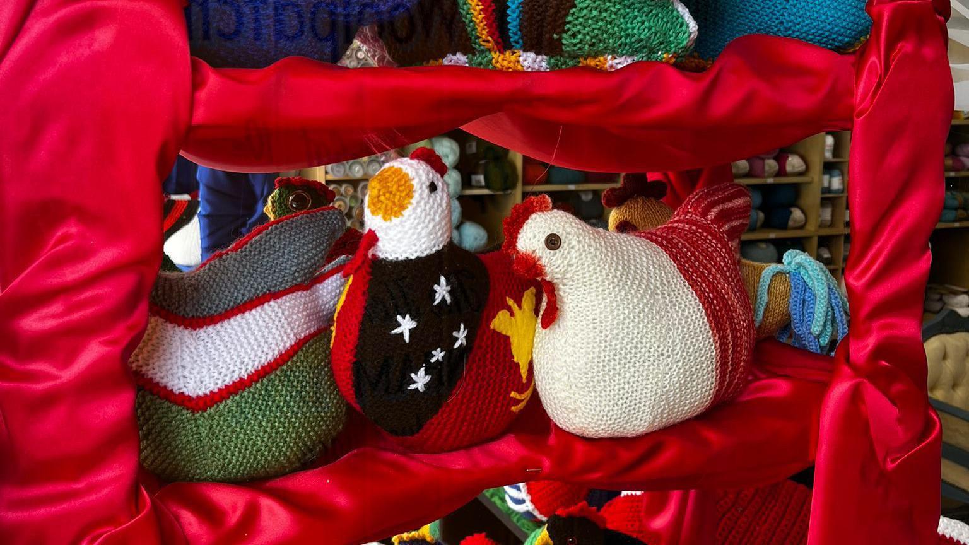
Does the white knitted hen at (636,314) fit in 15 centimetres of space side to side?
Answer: No.
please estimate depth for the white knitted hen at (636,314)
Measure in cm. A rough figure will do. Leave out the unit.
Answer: 80
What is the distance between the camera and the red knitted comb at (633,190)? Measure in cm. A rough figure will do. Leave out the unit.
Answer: 104
